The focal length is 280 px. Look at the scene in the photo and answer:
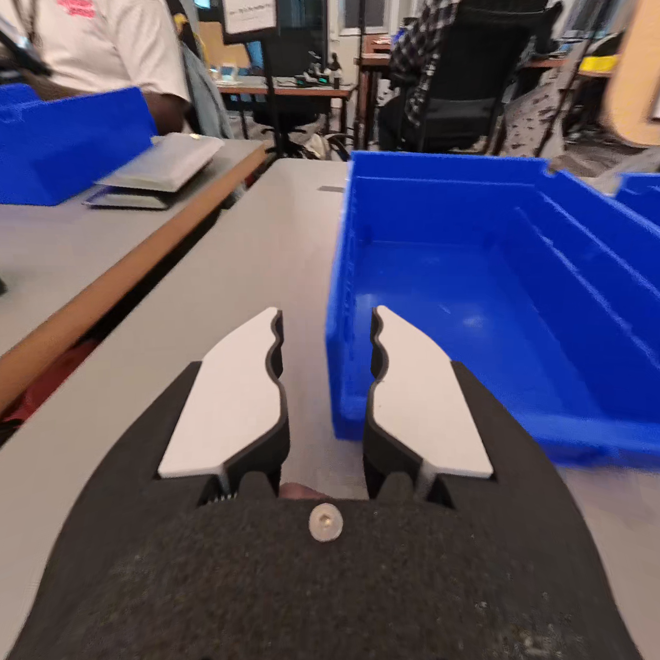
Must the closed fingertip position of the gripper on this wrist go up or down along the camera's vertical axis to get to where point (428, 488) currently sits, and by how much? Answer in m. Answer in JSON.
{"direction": "down", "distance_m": 0.046}

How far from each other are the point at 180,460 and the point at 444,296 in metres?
0.286

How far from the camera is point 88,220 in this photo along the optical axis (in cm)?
35.2

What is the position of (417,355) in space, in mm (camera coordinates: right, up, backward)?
(30, -9, -95)

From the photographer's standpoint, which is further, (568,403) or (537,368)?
(537,368)

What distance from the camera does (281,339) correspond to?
0.117 metres

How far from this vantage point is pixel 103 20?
658mm

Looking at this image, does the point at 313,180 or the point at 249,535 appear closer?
the point at 249,535

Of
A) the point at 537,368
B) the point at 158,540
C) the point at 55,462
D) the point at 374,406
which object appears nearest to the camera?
the point at 158,540

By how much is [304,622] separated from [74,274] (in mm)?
351

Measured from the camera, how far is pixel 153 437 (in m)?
0.068

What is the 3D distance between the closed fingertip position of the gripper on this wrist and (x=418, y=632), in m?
0.118

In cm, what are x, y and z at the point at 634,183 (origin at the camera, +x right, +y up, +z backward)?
(28.5, 13.8, -26.0)

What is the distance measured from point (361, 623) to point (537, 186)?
39.7 centimetres

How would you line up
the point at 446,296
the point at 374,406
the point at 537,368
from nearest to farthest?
the point at 374,406 → the point at 537,368 → the point at 446,296

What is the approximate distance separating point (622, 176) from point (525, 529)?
36.5 cm

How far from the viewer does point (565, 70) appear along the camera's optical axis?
1577 mm

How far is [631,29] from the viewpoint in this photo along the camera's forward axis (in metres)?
0.284

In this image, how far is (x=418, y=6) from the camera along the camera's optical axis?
357.7 cm

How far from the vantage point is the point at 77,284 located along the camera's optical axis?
0.850 feet

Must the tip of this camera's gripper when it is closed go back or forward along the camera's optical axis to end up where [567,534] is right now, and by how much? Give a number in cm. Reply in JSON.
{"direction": "back", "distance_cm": 9.2}

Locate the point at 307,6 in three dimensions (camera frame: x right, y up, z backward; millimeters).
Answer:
(-194, 2787, -2385)

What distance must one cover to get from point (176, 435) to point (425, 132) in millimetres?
1983

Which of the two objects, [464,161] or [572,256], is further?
[464,161]

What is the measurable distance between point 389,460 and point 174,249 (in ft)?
1.337

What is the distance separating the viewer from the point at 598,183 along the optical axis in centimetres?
41.9

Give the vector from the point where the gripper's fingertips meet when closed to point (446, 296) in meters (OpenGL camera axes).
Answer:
(0.125, 0.026, -0.150)
